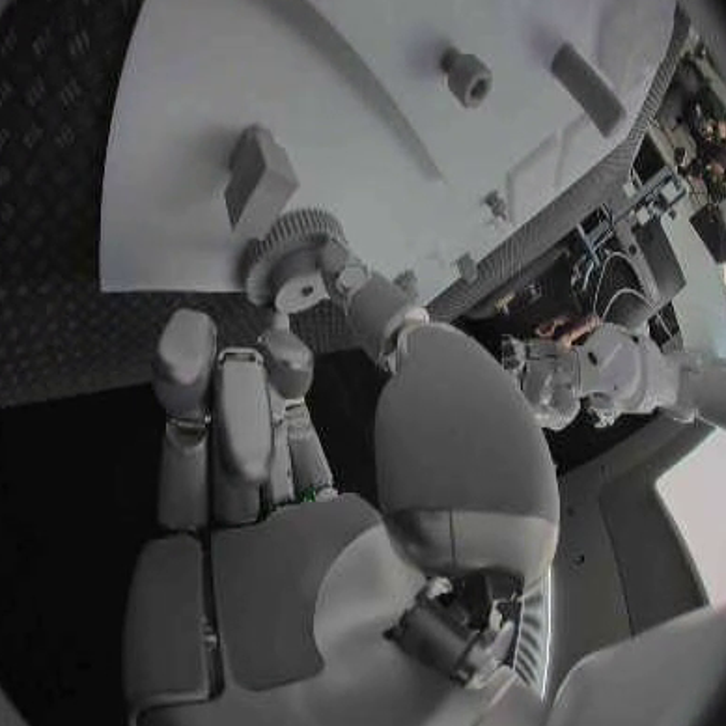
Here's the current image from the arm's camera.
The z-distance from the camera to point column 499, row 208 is 0.180 meters.
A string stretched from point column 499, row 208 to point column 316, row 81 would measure 0.178 meters.
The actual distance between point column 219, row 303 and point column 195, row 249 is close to 0.047 meters.
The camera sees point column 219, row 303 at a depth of 0.138 meters.
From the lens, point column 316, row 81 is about 0.061 meters away.
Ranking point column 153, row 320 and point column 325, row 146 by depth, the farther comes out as point column 153, row 320.
